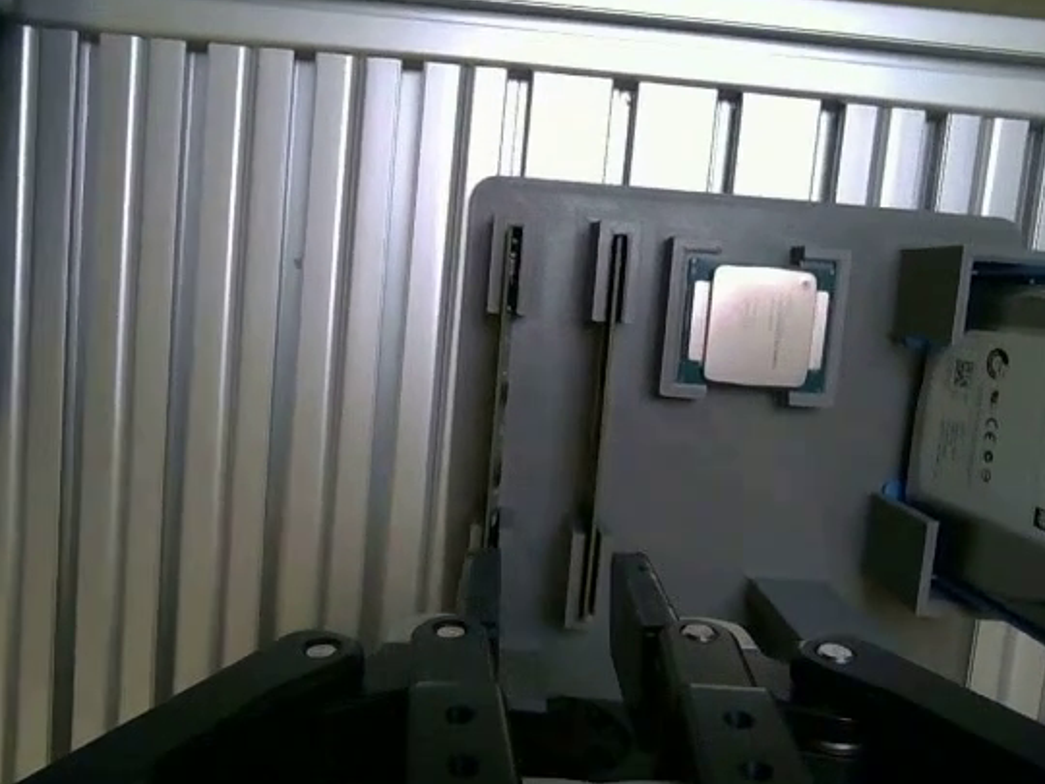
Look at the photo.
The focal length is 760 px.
> Width across the square silver processor chip, please. I need it in centimeters. Leave out the unit.
3.9
> the depth at the square silver processor chip? I need it in centimeters. Leave out the unit.
27.1
